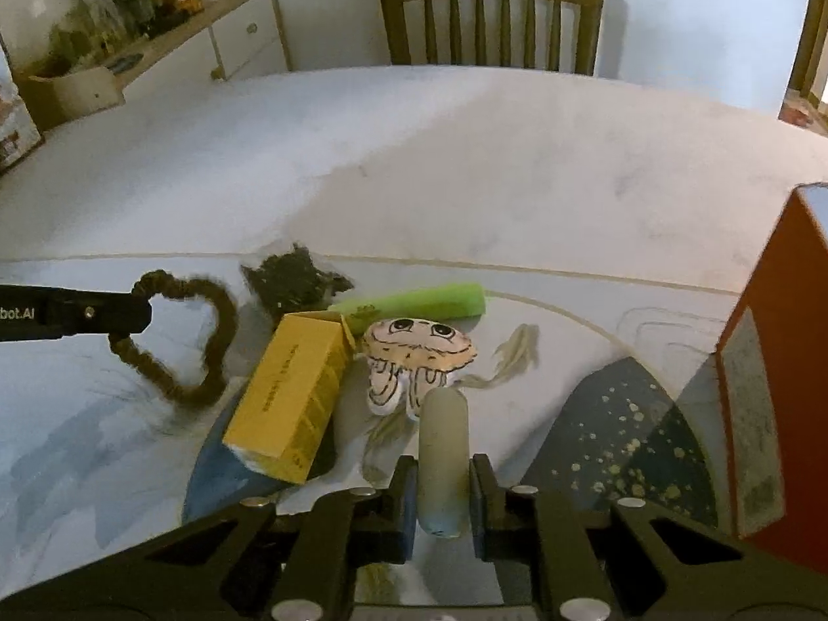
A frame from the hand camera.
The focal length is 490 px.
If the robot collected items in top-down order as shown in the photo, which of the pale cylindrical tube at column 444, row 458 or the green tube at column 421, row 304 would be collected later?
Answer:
The pale cylindrical tube.
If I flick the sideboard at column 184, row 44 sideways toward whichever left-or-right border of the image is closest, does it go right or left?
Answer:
Left.
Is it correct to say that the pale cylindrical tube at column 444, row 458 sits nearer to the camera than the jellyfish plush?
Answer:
Yes.
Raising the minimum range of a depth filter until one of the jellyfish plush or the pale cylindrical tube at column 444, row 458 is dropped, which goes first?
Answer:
The pale cylindrical tube.
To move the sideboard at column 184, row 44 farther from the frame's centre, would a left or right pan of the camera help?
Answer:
Right.
